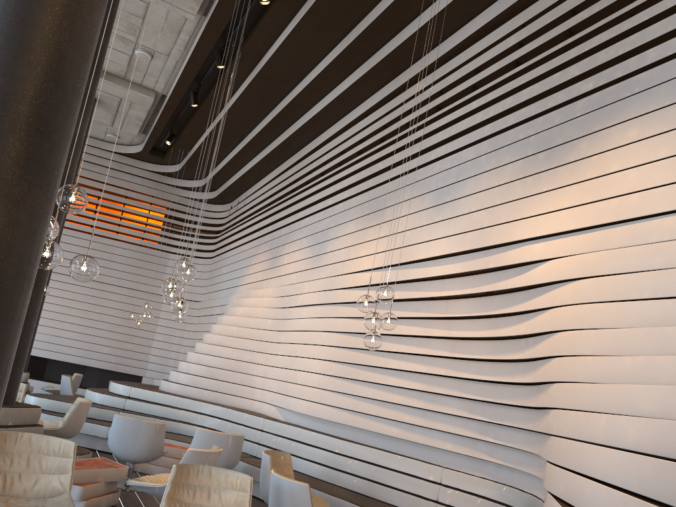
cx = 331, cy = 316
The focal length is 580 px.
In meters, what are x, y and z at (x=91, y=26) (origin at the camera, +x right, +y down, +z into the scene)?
(-0.80, -0.97, 1.95)

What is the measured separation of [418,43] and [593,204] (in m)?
3.49

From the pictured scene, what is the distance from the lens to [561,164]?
14.3ft

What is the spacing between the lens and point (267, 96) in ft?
30.2

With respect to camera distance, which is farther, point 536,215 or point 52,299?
point 52,299

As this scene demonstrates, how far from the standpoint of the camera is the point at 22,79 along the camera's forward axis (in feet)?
5.81

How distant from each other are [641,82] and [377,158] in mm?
3618

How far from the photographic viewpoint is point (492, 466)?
5.55 m

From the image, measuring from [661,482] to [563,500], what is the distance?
119 cm

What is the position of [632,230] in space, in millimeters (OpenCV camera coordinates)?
(1921, -552, 3716)

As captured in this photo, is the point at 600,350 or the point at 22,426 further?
the point at 22,426

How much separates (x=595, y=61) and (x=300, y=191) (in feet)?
18.8

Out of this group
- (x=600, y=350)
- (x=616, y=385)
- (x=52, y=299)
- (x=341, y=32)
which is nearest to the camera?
(x=616, y=385)

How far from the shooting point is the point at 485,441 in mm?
5720

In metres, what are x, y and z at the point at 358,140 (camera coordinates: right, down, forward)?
(0.37, -2.43, 8.02)

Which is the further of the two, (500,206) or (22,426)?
(22,426)

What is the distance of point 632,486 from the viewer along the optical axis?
104 inches

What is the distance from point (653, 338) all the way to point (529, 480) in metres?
2.21

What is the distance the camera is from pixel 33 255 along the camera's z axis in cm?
187

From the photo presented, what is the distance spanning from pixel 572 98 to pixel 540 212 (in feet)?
2.97

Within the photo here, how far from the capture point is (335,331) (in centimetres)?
728

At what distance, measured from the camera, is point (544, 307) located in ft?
14.1

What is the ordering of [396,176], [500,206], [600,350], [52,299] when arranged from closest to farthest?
[600,350] < [500,206] < [396,176] < [52,299]
